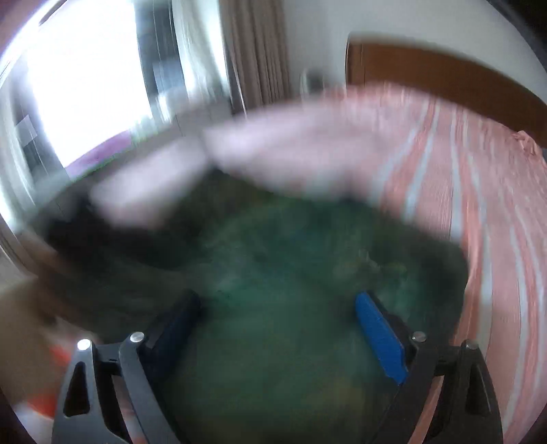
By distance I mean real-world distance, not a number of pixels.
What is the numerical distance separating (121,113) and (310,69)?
94.08 inches

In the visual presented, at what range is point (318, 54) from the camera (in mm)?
1586

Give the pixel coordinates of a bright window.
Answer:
[85,85]

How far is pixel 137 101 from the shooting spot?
197.2 cm

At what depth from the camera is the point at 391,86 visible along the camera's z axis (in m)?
1.164

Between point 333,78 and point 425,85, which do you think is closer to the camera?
point 425,85

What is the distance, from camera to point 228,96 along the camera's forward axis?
1947 mm

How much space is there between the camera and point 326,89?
179.7cm

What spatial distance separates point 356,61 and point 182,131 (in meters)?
1.780

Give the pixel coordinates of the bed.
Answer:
[479, 205]

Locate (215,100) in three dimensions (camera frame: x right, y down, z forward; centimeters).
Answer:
(-63.5, -145.7, 193.4)

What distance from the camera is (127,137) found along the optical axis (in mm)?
1538

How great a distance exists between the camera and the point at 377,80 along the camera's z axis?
1221mm

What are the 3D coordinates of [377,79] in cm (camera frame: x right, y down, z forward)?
(84.4, -124.9, 121.2)

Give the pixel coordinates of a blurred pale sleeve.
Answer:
(273, 153)

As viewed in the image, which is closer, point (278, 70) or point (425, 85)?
point (425, 85)

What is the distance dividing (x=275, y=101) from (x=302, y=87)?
50.6 centimetres

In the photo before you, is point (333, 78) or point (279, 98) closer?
point (333, 78)

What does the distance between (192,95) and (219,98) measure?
0.591m

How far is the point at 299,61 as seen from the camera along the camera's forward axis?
1.792m
